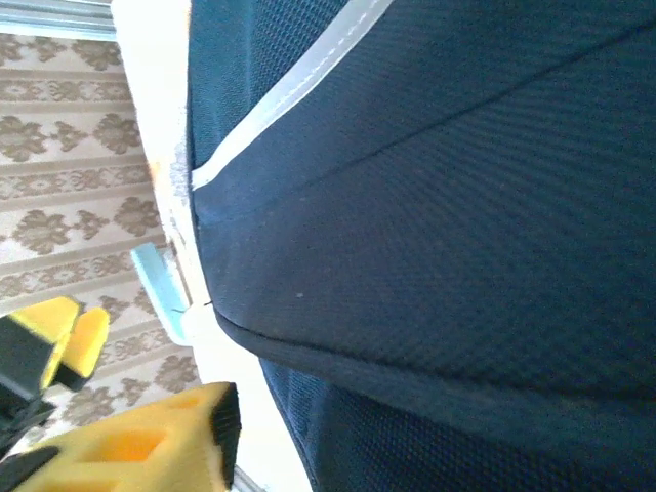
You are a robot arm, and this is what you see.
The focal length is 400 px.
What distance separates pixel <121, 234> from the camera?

The depth is 26.0 in.

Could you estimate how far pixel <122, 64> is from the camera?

The camera is 26.6 in from pixel <122, 64>.

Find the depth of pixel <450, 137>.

That's 3.0 in.

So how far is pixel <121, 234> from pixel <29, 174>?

My estimate is 6.0 in.

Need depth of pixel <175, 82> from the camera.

Approximately 17.6 in.

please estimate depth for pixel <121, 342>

25.6 in.

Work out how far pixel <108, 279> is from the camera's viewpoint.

Around 25.4 in.

